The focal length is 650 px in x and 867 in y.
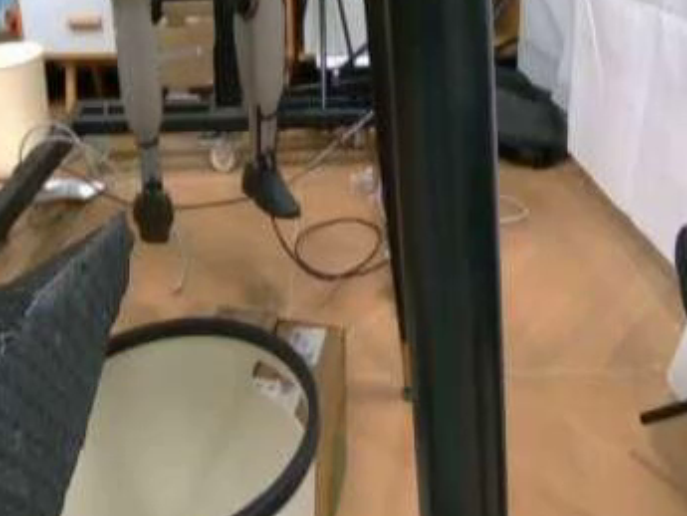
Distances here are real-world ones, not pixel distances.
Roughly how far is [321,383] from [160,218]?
53.7 cm

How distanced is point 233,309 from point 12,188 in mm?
607

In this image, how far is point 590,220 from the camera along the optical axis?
166.5 centimetres

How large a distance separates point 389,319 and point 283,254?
359 mm

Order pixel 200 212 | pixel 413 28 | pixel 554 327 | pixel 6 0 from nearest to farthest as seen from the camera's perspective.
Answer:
pixel 413 28
pixel 554 327
pixel 200 212
pixel 6 0

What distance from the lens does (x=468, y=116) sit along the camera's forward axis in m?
0.27

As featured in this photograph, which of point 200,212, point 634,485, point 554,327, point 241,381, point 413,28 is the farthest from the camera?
point 200,212

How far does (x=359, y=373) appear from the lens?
1.24 m

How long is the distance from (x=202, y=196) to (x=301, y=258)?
1.479ft

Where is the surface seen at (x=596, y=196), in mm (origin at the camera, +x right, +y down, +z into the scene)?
(700, -132, 1775)

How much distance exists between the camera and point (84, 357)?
0.09m

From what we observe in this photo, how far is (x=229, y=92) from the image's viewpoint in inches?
76.83

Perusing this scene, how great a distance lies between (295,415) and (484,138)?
278 mm

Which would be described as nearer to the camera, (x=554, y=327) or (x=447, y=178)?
(x=447, y=178)

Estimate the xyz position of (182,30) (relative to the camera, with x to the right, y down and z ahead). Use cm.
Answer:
(-53.8, -57.0, 210.0)

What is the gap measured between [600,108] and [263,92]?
0.90 meters

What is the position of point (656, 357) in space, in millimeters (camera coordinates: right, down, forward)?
(601, 142, 1238)

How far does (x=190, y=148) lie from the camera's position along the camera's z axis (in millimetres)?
2160

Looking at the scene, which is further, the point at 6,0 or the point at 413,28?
the point at 6,0

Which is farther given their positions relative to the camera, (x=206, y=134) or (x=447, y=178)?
(x=206, y=134)

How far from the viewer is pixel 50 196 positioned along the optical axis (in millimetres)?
1833

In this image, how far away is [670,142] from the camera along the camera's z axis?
1343 millimetres

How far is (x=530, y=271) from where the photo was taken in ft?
4.87
